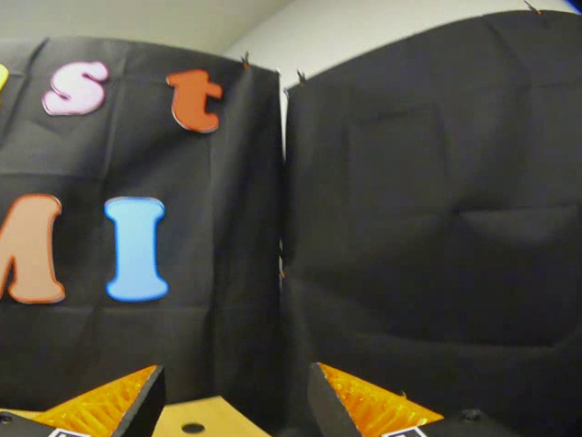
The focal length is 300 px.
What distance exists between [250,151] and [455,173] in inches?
26.60

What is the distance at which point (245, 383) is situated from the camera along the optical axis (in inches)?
33.64

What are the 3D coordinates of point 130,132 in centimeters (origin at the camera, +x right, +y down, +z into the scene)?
(-44.8, -30.0, 76.4)

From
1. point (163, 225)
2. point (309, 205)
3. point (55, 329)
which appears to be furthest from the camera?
point (309, 205)

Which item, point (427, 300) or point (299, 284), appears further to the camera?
point (299, 284)

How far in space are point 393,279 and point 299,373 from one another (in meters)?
0.480

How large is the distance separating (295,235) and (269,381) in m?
0.608

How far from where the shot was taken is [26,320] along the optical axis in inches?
18.73

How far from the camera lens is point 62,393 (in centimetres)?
47.2

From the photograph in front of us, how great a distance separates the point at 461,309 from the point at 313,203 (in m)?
0.649

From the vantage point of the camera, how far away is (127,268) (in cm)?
69.0

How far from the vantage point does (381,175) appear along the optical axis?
922 mm

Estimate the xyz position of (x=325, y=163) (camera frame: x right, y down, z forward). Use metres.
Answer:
(0.134, -0.233, 1.109)

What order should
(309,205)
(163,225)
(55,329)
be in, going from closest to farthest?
(55,329) < (163,225) < (309,205)

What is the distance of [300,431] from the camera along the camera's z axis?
81.4 centimetres

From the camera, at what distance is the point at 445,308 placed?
0.664 meters

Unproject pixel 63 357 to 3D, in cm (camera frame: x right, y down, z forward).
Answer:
(-54.8, 38.0, 51.4)

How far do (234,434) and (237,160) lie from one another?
2.964ft

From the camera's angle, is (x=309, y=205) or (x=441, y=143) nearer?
(x=441, y=143)

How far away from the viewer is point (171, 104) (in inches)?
34.50

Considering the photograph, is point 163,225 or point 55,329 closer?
point 55,329

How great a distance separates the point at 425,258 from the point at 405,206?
0.580ft

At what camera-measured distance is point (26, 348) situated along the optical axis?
453 millimetres
